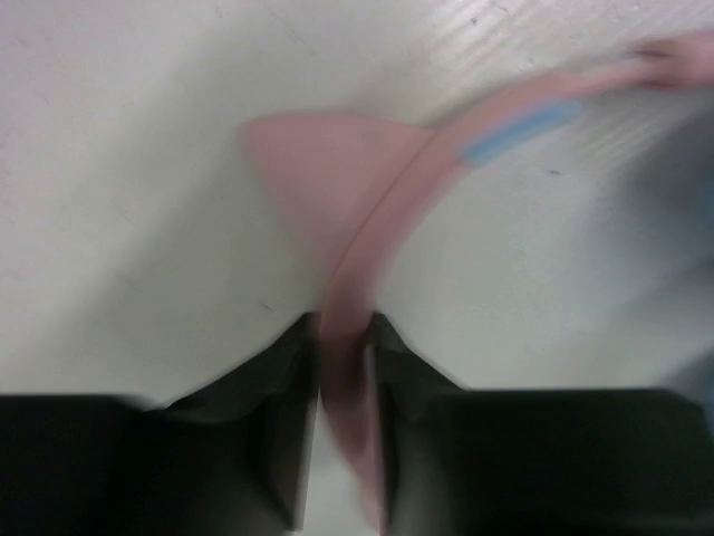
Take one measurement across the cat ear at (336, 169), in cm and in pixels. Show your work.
Real span ≈ 3.9 cm
Endpoints: (267, 118), (378, 200)
Span in the image = √((378 - 267)² + (200 - 118)²) = 138 px
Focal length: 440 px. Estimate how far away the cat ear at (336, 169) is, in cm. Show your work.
Depth = focal length · real span / span in the image = 440 · 3.9 / 138 = 12.4 cm
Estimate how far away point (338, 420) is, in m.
0.160
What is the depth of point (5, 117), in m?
0.126
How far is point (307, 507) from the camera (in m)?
0.198
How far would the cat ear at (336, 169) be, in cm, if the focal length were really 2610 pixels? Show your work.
Depth = focal length · real span / span in the image = 2610 · 3.9 / 138 = 73.8 cm
